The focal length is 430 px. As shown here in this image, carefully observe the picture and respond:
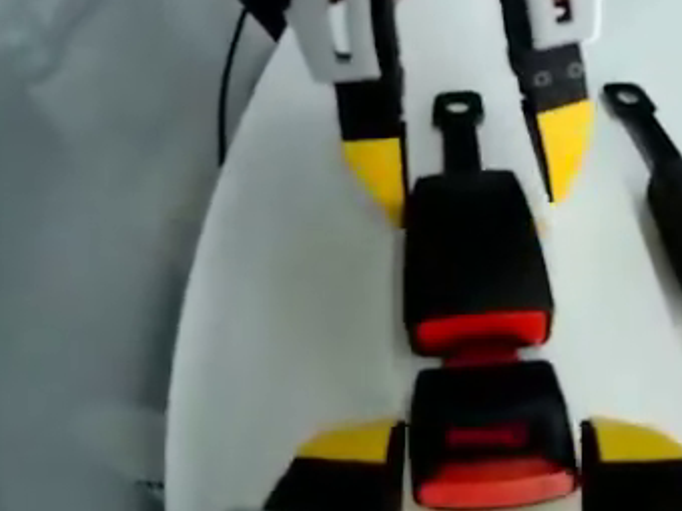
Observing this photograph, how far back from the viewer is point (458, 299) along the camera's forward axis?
12.7cm

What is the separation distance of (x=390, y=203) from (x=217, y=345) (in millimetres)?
99

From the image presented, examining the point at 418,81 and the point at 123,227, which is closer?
the point at 123,227

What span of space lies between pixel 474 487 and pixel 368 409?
55 millimetres

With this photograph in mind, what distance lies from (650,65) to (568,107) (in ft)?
0.569

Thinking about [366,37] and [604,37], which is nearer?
[366,37]

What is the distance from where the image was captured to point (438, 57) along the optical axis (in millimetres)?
258

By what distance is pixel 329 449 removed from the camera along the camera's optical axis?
3.72 inches

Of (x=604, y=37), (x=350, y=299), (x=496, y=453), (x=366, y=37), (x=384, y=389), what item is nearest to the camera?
(x=496, y=453)

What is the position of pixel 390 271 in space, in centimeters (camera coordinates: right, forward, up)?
(2.1, 17.7, -0.7)

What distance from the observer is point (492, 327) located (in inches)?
4.96

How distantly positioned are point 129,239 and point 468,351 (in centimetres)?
19.0

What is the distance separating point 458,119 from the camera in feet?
0.684

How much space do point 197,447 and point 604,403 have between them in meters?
0.161

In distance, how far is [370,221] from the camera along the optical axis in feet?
0.640

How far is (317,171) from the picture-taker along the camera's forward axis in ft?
0.731

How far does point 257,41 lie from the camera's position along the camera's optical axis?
0.328m

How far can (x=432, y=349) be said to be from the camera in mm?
138

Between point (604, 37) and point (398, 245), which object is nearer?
point (398, 245)

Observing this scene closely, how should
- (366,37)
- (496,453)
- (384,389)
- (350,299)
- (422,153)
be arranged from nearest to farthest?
(496,453) → (366,37) → (384,389) → (350,299) → (422,153)

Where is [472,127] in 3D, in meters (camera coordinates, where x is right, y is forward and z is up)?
(0.065, 0.203, 0.066)

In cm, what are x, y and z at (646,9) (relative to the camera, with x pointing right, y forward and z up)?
(24.7, 24.9, 22.0)

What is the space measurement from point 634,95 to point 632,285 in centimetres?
13.0
